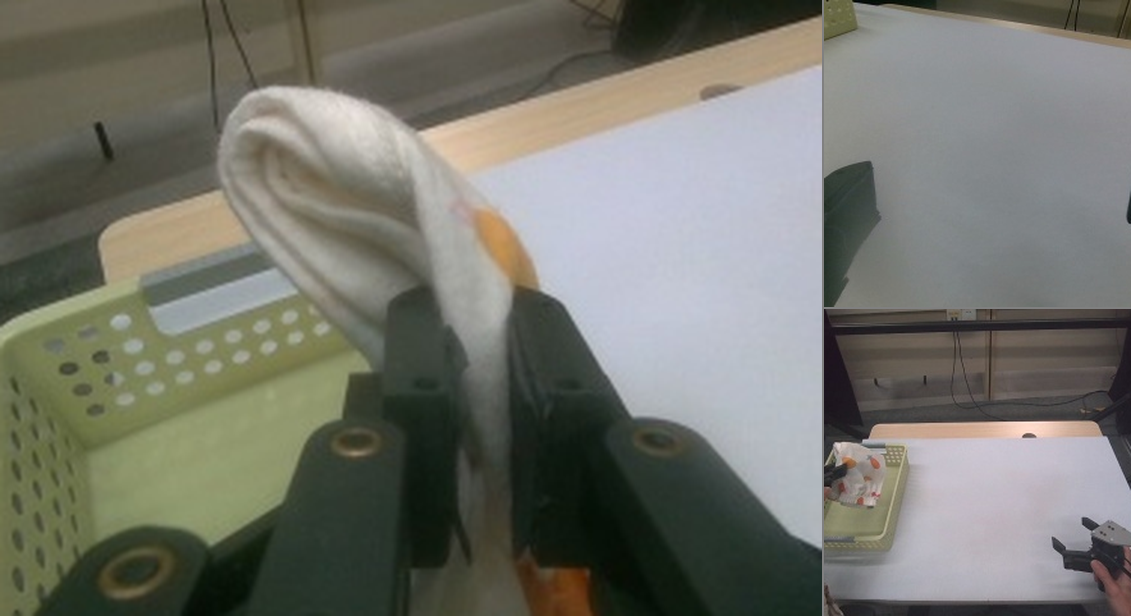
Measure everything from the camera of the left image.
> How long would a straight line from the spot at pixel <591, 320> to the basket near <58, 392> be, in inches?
11 inches
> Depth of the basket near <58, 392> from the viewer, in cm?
30 centimeters
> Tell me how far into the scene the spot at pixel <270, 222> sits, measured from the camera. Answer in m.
0.13 meters
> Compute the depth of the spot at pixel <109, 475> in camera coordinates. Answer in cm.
32 centimeters
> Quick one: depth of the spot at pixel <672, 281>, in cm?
40 centimeters
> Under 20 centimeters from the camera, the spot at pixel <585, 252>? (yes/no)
No
